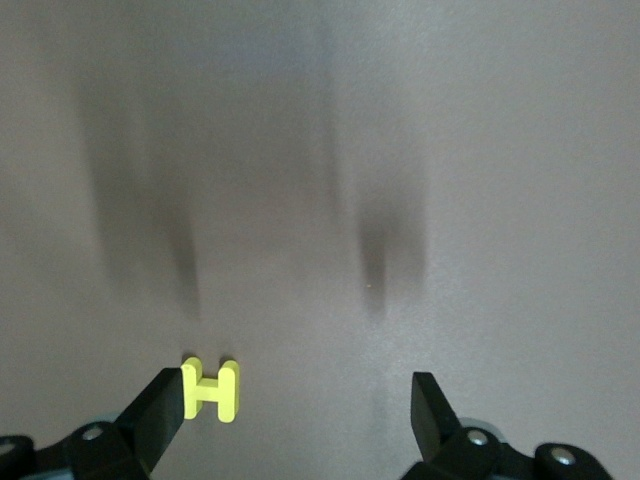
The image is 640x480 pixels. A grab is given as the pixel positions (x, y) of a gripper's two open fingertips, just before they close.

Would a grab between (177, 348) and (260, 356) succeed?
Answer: No

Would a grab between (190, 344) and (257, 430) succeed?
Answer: No

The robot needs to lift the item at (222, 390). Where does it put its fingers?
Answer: [[173, 382], [260, 390]]

